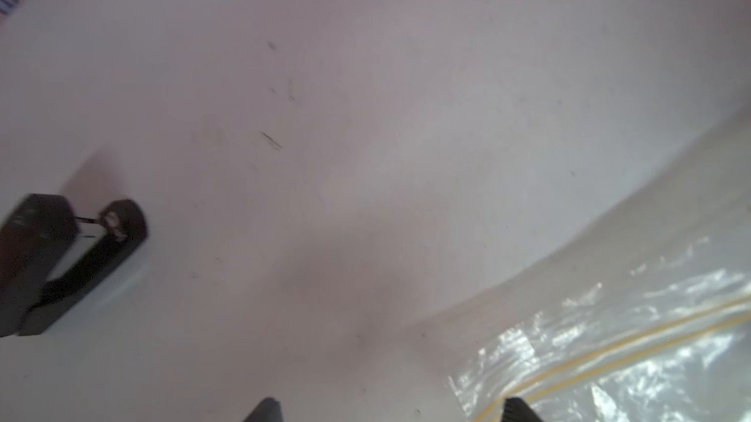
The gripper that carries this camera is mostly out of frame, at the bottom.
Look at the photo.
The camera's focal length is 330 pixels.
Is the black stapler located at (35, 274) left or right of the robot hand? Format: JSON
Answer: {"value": "left"}
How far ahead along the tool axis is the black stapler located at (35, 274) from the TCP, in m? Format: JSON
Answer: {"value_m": 0.080}
